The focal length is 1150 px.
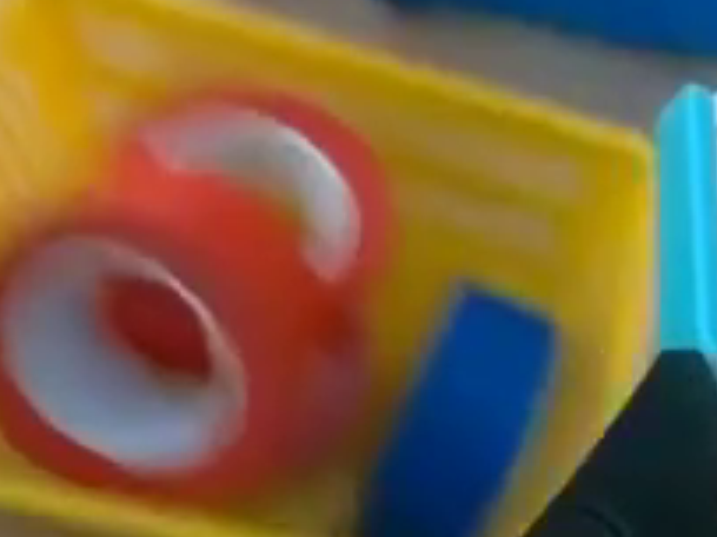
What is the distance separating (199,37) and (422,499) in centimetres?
11.4

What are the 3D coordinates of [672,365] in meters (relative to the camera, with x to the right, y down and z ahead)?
(0.029, 0.009, 0.101)

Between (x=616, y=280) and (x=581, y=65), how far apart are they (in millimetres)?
110

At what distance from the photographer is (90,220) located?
0.23 m

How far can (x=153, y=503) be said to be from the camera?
0.23 m

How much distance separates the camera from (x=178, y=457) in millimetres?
232

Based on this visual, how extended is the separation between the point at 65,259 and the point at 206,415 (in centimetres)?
4.0

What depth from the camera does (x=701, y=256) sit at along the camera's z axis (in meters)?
0.12

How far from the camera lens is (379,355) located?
0.29 meters

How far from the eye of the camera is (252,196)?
0.25 m

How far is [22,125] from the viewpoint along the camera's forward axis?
0.28 meters

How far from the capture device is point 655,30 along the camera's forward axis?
0.33 meters

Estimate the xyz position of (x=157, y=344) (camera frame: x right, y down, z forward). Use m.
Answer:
(-0.038, 0.015, 0.243)

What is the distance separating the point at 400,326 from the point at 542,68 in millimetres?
96

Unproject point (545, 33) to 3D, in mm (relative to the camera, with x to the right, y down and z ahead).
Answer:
(57, -71, 341)

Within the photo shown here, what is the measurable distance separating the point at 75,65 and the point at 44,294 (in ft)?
0.23

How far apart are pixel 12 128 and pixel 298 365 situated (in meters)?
0.09

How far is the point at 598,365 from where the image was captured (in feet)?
0.80
